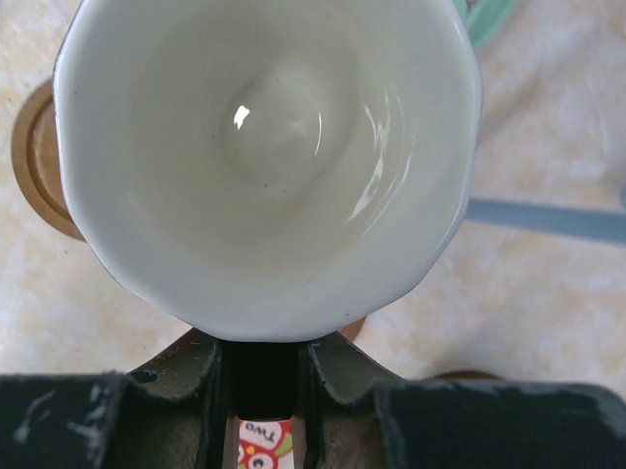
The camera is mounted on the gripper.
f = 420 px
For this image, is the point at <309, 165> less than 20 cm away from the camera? yes
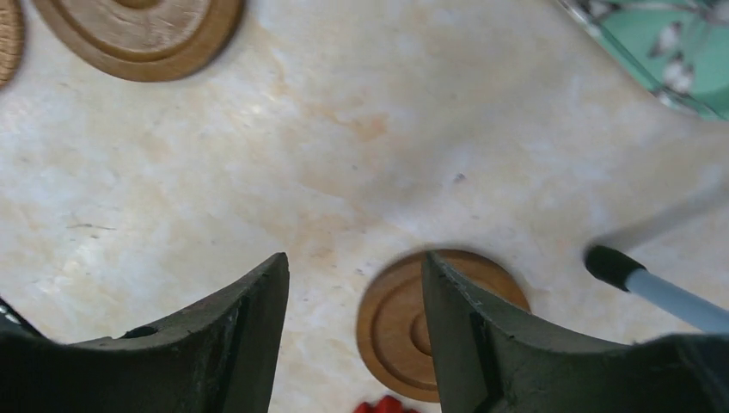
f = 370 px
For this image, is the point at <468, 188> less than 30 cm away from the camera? yes
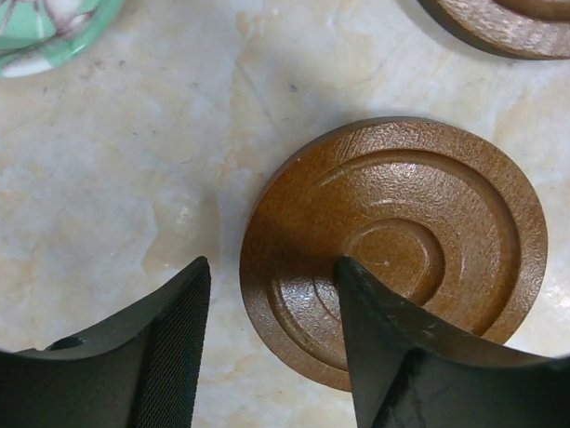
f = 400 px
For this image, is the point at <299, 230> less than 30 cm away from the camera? yes
